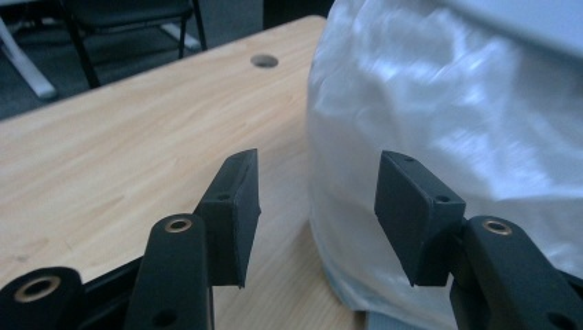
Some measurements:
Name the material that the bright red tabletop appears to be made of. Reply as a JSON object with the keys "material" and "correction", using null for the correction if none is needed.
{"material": "wood or wood-effect laminate", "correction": "The tabletop is light brown, not bright red."}
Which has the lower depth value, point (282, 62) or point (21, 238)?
point (21, 238)
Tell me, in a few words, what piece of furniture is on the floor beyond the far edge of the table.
a chair with dark legs
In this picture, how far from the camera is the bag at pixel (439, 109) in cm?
~14.9 centimetres
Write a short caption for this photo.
Robot gripper reaching toward a whitish plastic-like item
